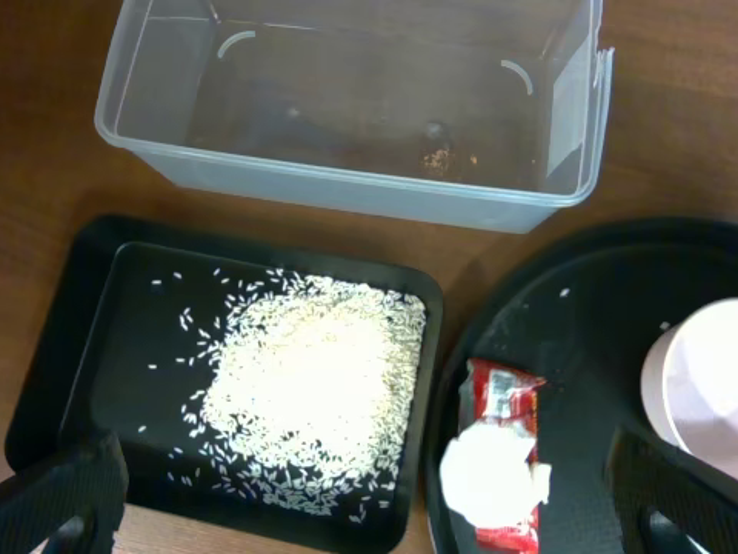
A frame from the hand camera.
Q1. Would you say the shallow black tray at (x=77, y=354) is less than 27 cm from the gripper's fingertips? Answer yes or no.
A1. No.

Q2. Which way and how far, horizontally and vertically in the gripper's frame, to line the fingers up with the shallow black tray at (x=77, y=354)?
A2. Left by 22.0 cm, down by 14.4 cm.

